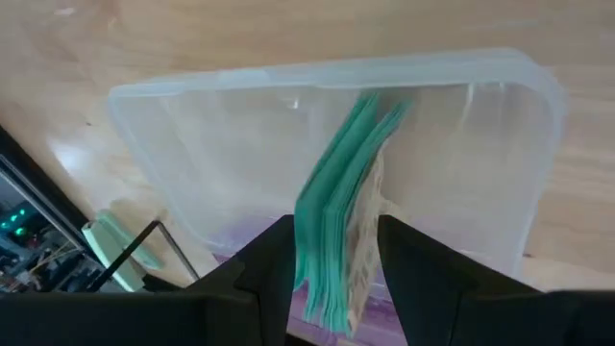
Input: does the tool need to go right to center on the container at 227,131
Yes or no?
Output: no
Input: Looking down the gripper's axis, how far ahead of the tips is the container at 227,131? Answer in mm.
Output: 101
